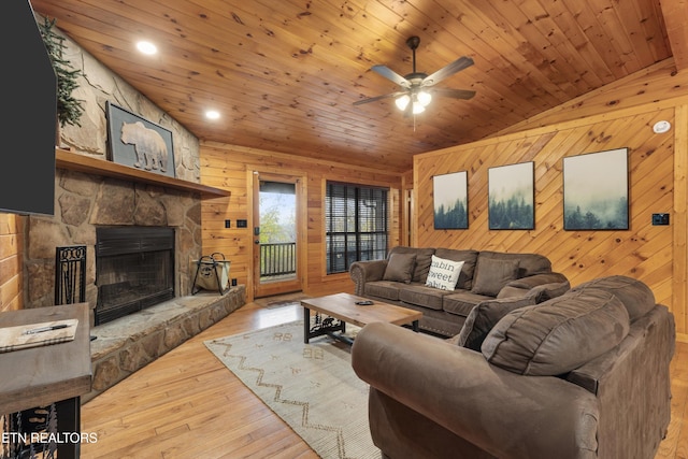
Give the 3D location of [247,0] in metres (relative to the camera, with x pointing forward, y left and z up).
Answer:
(2.22, 0.69, 1.64)

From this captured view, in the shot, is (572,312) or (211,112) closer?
(572,312)

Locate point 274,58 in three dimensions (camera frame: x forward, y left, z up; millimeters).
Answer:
(2889, 647, 1595)

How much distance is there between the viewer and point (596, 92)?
4.34 m

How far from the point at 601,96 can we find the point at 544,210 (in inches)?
80.3

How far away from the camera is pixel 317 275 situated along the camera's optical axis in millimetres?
5738

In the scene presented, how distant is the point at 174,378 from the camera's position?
94.1 inches

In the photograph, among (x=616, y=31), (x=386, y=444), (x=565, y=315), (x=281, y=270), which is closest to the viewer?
(x=565, y=315)

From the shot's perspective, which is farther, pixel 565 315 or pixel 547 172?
pixel 547 172

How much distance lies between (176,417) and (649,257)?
4428 mm

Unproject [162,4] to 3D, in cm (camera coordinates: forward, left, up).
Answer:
(218, 127, 158)

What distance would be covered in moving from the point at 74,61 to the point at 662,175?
5373mm

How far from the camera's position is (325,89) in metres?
3.50

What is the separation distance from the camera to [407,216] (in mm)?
7059

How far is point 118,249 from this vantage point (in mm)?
2984

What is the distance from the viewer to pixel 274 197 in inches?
294

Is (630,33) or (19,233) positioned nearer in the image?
(19,233)

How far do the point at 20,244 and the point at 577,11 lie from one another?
4.80 meters

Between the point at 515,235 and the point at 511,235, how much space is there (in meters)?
0.05

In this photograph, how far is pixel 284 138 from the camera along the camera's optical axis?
4.76m

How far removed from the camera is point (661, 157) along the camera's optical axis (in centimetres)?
311

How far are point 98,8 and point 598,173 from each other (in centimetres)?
478

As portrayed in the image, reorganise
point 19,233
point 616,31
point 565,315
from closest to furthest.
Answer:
point 565,315 < point 19,233 < point 616,31
